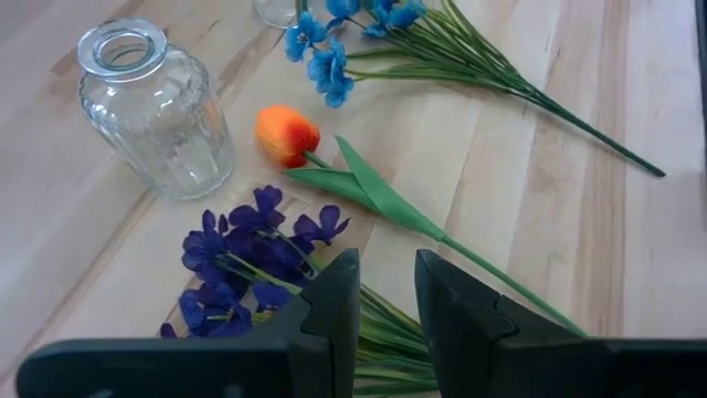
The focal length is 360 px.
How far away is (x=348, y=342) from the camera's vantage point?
0.076 meters

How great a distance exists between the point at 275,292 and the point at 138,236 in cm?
11.3

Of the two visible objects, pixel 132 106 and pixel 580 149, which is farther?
pixel 580 149

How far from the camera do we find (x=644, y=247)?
0.247 meters

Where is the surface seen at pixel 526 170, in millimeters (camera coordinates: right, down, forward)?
(126, -23, 265)

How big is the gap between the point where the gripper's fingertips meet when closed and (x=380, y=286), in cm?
11.1

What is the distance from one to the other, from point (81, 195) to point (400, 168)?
0.207 m

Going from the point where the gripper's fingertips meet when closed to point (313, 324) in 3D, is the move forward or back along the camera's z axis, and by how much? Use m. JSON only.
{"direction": "back", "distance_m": 0.048}

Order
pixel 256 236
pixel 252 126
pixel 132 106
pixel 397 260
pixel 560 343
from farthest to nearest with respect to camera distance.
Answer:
1. pixel 252 126
2. pixel 397 260
3. pixel 256 236
4. pixel 132 106
5. pixel 560 343

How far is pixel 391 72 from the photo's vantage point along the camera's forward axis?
0.291 meters

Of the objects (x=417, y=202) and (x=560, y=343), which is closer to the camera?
(x=560, y=343)

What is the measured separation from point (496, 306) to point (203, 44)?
0.986 feet

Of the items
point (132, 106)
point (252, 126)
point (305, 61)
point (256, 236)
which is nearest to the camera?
point (132, 106)

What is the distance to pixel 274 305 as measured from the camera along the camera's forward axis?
0.508ft

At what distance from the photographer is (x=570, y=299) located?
226mm

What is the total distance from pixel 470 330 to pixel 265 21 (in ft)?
1.024

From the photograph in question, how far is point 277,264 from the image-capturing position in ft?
0.634

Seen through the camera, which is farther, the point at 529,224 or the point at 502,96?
the point at 502,96

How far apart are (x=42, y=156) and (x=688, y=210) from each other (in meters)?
0.455

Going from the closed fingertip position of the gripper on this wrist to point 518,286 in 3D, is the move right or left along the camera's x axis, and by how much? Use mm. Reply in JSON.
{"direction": "right", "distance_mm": 91}

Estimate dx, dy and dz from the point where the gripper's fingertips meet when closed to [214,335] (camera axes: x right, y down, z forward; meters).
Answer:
(-0.077, 0.044, 0.058)

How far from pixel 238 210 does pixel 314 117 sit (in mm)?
105

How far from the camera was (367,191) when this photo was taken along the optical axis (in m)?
0.226

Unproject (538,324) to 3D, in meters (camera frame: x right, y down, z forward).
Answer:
(0.032, 0.021, 0.062)

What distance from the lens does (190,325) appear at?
0.171 meters

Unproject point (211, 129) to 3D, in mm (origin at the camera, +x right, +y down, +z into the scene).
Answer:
(-81, -40, 198)

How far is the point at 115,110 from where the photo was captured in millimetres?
162
